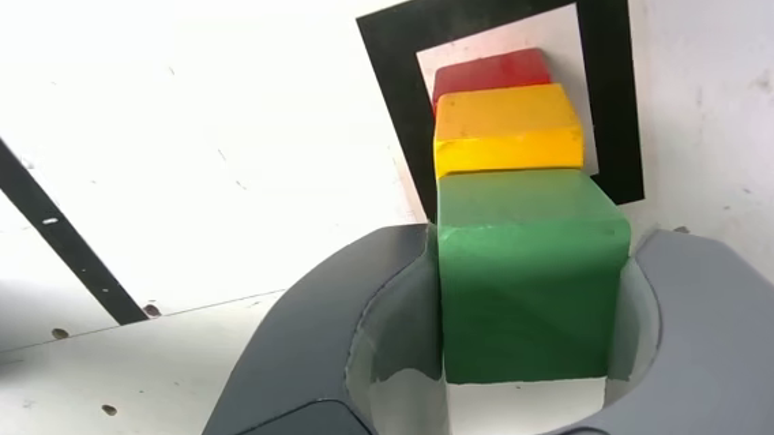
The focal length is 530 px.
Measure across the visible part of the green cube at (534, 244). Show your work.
True size ≈ 5.0 cm
Edges: (531, 171), (540, 379)
Size in the image = √((540 - 531)² + (379 - 171)²) = 208 px
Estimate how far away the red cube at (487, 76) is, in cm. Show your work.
True size ≈ 4.3 cm
Edges: (433, 88), (547, 64)
Size in the image = √((547 - 433)² + (88 - 64)²) = 116 px
Depth = focal length · true size / size in the image = 530 · 4.3 / 116 = 19.6 cm
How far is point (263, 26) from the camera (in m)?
0.202
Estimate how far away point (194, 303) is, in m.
0.288
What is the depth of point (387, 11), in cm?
19.7
